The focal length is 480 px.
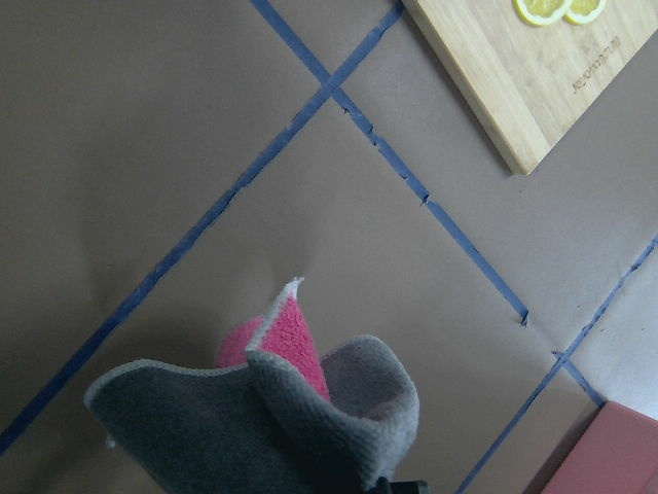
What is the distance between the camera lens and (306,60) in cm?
34.8

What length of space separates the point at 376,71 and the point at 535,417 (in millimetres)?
410

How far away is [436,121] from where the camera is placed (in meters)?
0.401

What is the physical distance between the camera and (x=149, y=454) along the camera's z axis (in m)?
0.199

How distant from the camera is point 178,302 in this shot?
1.151 feet

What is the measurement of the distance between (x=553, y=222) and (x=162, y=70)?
0.381 metres

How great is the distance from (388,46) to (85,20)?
210 mm

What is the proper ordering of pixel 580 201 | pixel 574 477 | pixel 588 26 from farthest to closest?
1. pixel 574 477
2. pixel 580 201
3. pixel 588 26

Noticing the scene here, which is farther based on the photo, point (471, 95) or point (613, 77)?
point (613, 77)

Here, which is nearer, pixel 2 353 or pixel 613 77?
pixel 2 353

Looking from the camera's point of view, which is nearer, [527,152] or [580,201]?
[527,152]

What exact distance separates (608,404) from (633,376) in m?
0.060

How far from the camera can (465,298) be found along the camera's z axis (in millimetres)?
455

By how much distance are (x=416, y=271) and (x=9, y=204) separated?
1.018 ft

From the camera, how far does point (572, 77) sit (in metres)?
0.426

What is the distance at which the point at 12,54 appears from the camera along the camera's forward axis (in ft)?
0.923

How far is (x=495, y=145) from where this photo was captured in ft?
1.398

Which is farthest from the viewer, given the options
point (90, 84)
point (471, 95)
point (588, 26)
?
point (588, 26)

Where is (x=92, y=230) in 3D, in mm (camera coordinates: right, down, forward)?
(-158, -13, 318)

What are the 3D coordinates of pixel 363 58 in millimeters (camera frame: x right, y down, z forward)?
(26, -146, 364)

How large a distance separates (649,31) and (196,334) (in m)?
0.496

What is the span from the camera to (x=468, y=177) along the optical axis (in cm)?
42.6

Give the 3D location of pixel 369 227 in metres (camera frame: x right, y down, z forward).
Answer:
(0.033, -0.018, 0.399)
